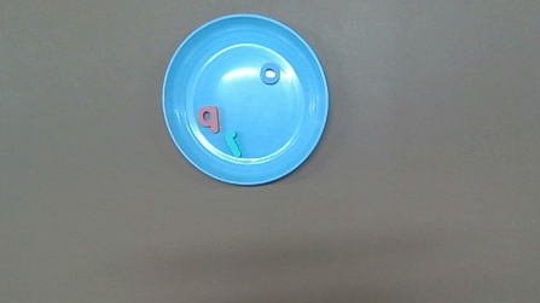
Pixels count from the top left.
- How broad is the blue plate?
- Something like 0.198 meters.
